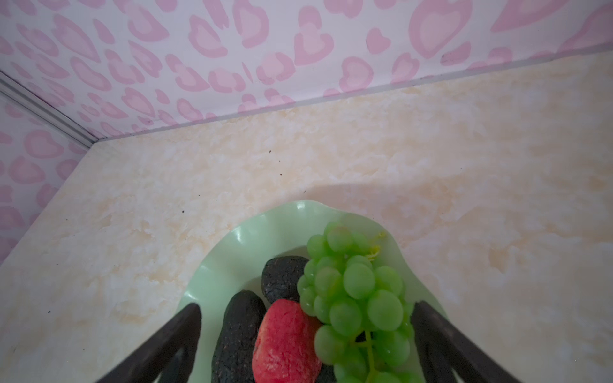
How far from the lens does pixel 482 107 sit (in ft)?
0.896

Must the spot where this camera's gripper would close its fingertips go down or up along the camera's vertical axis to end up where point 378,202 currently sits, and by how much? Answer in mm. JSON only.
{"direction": "up", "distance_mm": 38}

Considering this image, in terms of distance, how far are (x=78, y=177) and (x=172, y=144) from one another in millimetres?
291

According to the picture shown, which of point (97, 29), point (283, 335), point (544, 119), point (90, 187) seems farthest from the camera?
point (90, 187)

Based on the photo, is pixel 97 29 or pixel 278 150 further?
pixel 97 29

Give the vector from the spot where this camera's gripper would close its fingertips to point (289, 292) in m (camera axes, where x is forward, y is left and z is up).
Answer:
(0.097, 0.012, -0.034)

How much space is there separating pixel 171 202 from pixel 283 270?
0.912ft

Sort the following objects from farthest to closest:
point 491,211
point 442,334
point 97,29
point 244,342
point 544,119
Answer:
1. point 97,29
2. point 544,119
3. point 491,211
4. point 244,342
5. point 442,334

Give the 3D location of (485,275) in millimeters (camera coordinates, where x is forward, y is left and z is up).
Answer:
(190, -160, -70)

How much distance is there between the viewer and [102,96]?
50.5 centimetres

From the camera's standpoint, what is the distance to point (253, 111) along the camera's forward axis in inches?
17.53

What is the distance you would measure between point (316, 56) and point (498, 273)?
0.354 m

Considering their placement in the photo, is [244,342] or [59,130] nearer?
[244,342]

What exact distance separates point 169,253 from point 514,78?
0.527 meters

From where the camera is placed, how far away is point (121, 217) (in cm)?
40.1

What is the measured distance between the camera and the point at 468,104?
281mm

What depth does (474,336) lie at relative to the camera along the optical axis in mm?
173

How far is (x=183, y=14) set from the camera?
13.15 inches

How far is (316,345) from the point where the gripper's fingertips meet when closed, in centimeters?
5.1

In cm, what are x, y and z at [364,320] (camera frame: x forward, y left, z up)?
(12.4, -3.5, -7.0)

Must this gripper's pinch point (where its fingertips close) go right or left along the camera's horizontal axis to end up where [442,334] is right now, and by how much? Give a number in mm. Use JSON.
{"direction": "right", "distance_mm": 47}

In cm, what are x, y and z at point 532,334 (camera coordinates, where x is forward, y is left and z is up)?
(16.4, -17.4, -10.3)

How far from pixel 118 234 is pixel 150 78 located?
11.65 inches

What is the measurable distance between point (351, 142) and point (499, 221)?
18.5 cm

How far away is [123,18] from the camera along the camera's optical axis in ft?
1.159

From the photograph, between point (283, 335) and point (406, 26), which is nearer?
point (283, 335)

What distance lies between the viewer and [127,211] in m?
0.404
